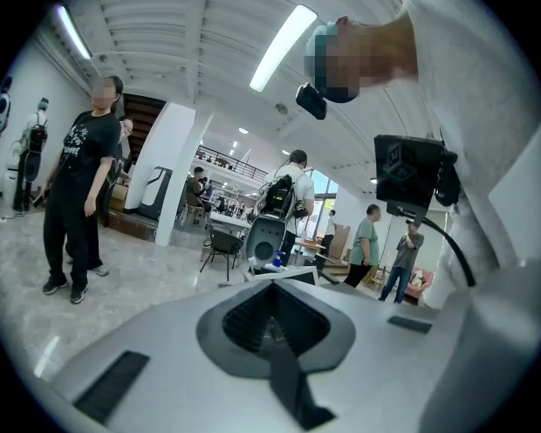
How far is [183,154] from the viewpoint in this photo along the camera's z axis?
1.743 m

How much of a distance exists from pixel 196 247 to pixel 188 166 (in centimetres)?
135.4

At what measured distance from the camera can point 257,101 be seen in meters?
1.661

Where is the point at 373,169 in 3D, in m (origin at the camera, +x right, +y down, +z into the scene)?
(2.166, -0.990, 2.288)

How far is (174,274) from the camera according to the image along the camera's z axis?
4.080ft

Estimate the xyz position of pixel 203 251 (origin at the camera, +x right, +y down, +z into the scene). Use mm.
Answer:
(-1093, 580, 1992)

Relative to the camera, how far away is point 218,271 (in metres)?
1.636

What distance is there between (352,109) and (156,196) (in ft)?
10.669

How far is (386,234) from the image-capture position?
2688mm

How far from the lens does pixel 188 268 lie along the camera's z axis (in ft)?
4.759

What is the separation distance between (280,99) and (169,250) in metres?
2.750

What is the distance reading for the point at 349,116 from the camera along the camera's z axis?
139.2 cm

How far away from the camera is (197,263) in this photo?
5.377 ft

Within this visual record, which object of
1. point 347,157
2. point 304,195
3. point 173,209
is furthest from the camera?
point 347,157

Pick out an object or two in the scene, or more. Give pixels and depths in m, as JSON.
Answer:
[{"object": "dark chair", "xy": [221, 248], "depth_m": 1.610}]

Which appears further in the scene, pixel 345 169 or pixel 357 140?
pixel 345 169

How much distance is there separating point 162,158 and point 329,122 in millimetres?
2814
